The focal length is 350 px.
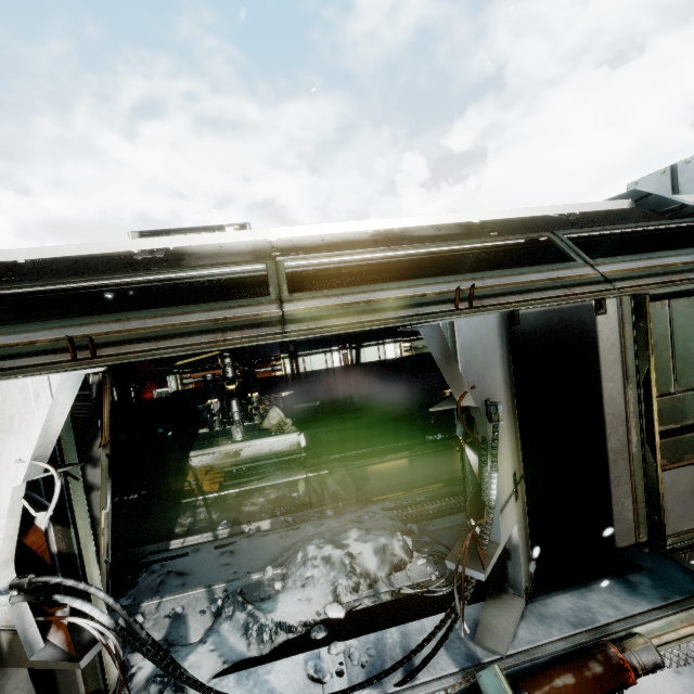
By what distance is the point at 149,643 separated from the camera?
2.45 metres

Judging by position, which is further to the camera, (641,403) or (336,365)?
(336,365)

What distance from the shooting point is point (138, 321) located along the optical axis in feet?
10.6

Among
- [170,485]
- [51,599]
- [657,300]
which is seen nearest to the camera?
[51,599]

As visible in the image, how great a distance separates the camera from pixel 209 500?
7117 mm

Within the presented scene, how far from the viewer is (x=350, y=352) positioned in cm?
1158

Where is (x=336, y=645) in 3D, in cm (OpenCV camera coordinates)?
(-9, 258, 299)

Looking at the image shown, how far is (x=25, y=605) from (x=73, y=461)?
0.94 meters

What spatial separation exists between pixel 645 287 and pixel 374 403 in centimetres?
849

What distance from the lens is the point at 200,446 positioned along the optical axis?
9.40 metres

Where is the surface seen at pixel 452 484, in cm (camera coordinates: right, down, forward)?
(195, 253, 640)

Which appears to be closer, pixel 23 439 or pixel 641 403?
pixel 23 439

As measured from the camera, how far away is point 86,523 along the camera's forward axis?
285cm

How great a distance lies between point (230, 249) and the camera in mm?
5293

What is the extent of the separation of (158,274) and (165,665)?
11.0 feet

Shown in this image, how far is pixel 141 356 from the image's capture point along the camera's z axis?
2943mm

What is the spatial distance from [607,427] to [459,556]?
2285mm

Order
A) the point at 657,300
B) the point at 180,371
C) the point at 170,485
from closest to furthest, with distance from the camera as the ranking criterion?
the point at 657,300, the point at 170,485, the point at 180,371

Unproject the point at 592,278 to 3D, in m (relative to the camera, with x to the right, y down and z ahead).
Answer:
(2.76, -0.77, 3.90)

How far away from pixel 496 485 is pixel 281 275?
2.81m

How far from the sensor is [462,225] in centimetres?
608

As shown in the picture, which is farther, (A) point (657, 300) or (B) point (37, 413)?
(A) point (657, 300)

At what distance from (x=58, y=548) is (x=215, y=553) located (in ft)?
9.69
